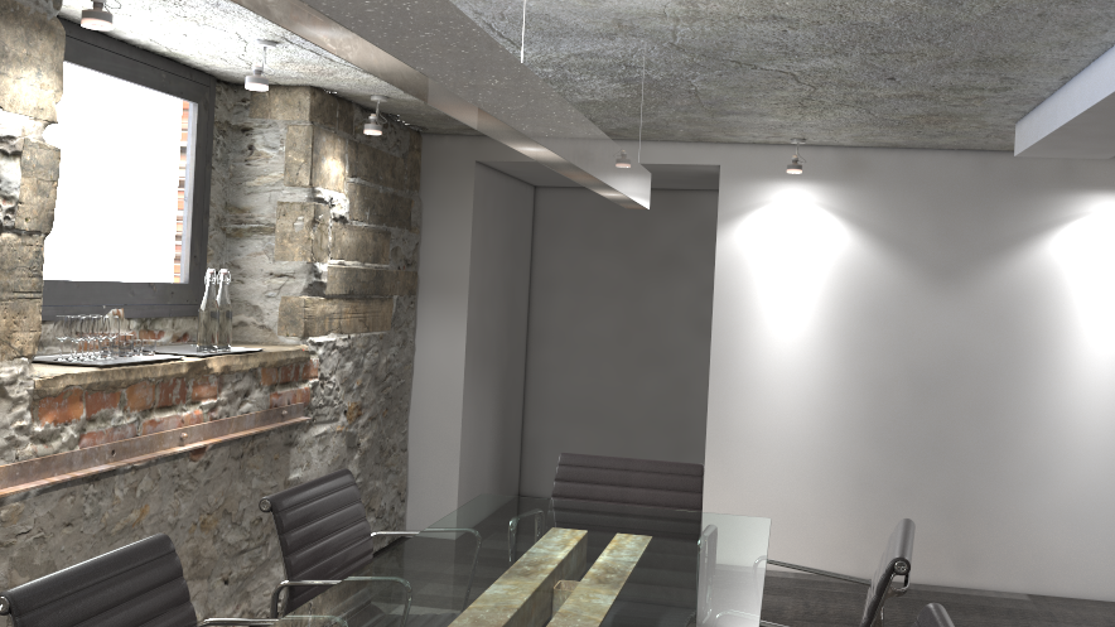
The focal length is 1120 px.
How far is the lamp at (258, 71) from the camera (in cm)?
377.0
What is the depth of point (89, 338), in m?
3.333
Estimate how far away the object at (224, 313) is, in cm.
408.7
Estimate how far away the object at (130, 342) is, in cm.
360.1
